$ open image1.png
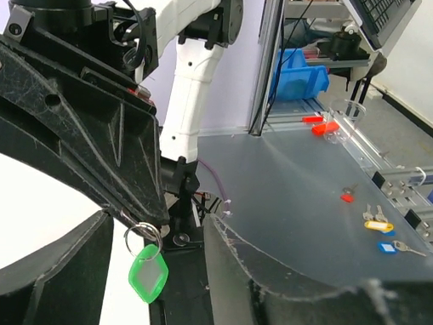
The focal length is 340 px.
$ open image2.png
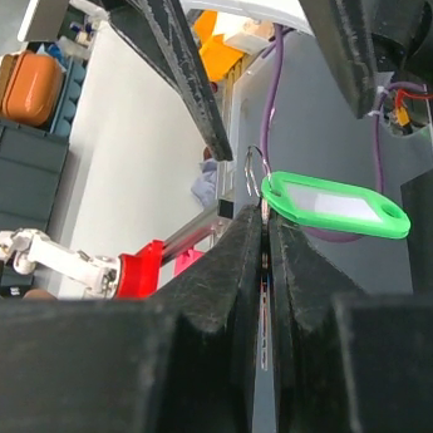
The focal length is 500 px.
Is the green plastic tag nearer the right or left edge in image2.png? Right
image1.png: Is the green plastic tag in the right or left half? Left
